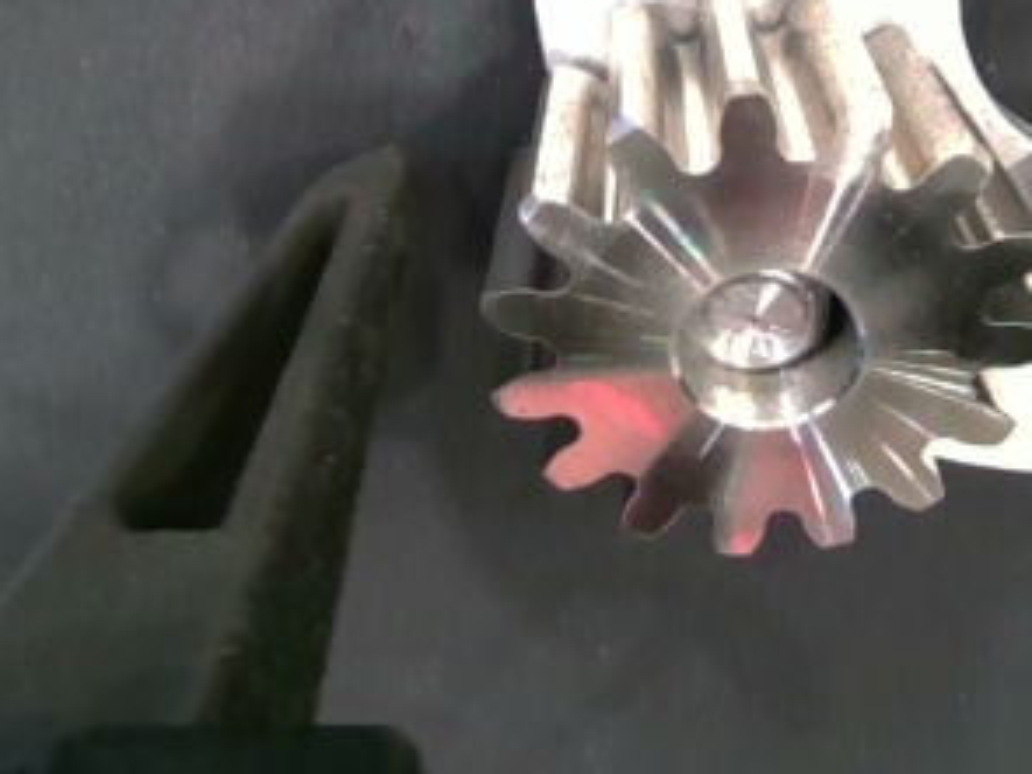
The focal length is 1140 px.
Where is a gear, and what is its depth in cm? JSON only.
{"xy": [771, 201], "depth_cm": 9.7}
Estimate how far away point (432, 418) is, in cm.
15.5
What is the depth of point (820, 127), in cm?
9.8
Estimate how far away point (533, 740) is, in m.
0.19
